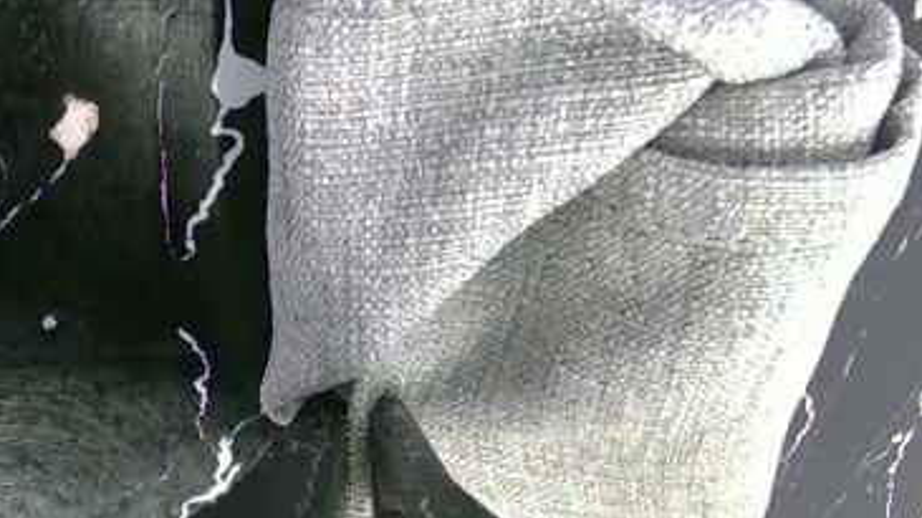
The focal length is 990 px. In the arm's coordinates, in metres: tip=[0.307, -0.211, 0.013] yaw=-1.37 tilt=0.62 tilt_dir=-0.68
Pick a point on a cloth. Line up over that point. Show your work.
Cloth: pixel (594, 165)
Going straight down, the gripper lands at: (333, 397)
Error right in the image: about 0.019 m
Error up in the image: about 0.045 m
Image right, in the arm's axes = (cos(yaw), sin(yaw)) = (cos(-1.37), sin(-1.37)) = (0.199, -0.980)
Image up, in the arm's axes = (-sin(yaw), cos(yaw)) = (0.980, 0.199)
Move = error right * image right + error up * image up = 0.019 * (0.199, -0.980) + 0.045 * (0.980, 0.199) = (0.048, -0.010) m
Target = tip + move = (0.307, -0.211) + (0.048, -0.010) = (0.355, -0.221) m
Length of the move = sqrt(0.048^2 + (-0.010)^2) = 0.049 m
Lined up before the move (within 0.02 m)? 0.049 >= 0.02, so no
